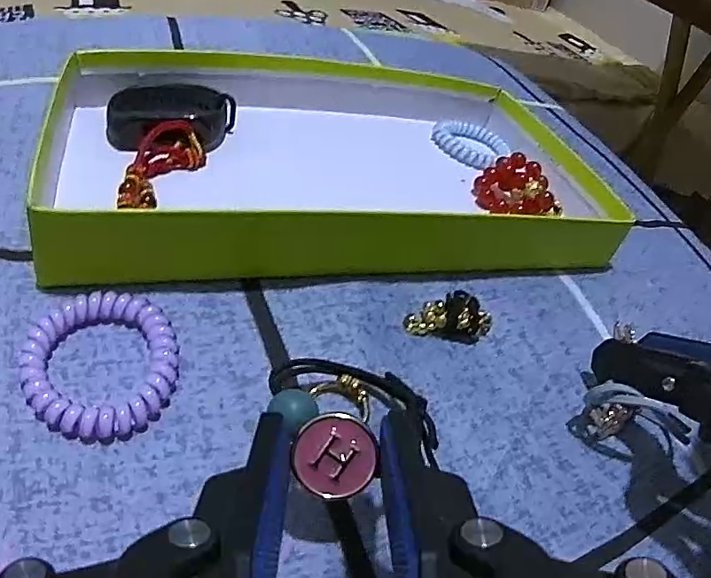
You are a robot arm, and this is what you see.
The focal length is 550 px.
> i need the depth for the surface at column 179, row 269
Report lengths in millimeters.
186 mm.
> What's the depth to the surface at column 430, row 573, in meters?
0.070 m.
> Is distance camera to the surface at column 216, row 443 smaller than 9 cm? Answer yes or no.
No.
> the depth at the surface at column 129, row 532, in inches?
4.8 in.
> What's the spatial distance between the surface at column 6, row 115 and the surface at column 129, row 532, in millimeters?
240 mm.
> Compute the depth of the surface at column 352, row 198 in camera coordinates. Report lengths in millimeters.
260 mm.
